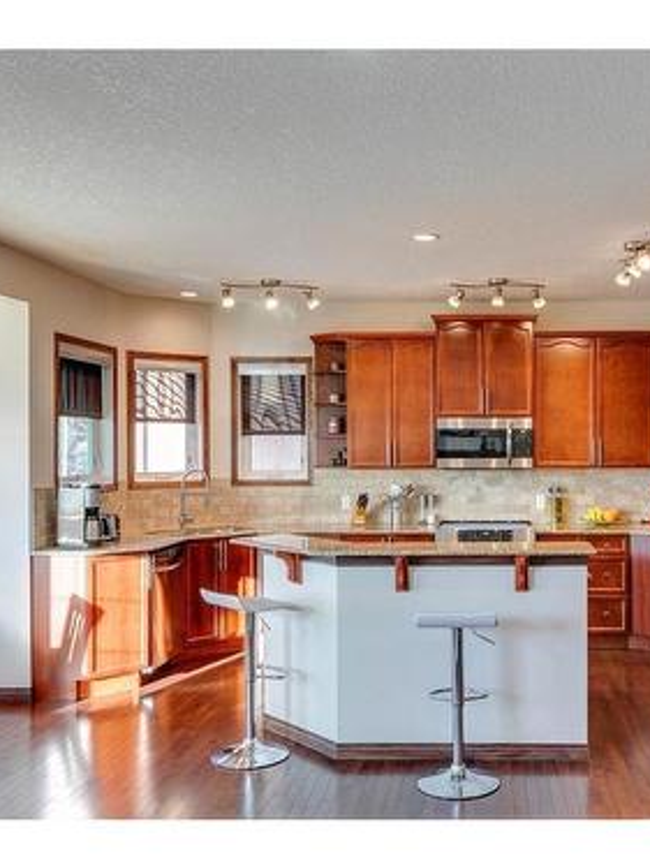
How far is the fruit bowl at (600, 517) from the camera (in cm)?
710.9
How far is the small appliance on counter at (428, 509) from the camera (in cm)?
730.1
